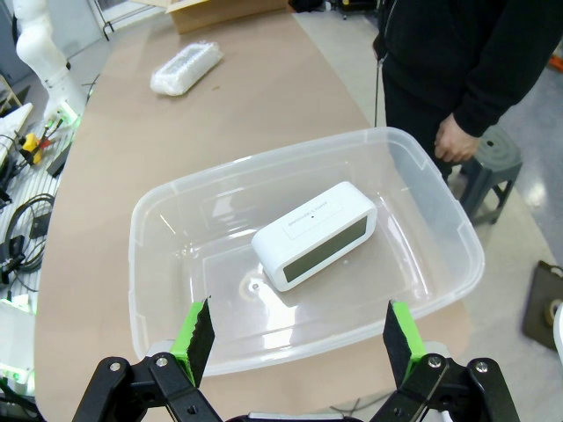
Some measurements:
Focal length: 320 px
Prompt: Longest visible extent of the bare clock at column 317, row 236, in centimetres? Just the number.
Response: 13.3

Prompt: Range to the bare clock at column 317, row 236, in centimetres? Just the number.
Response: 31.8

Prompt: How far is the loose wrapped clock at column 185, row 68 from where the picture was taken, in centimetres? Just the number.
Response: 58.7

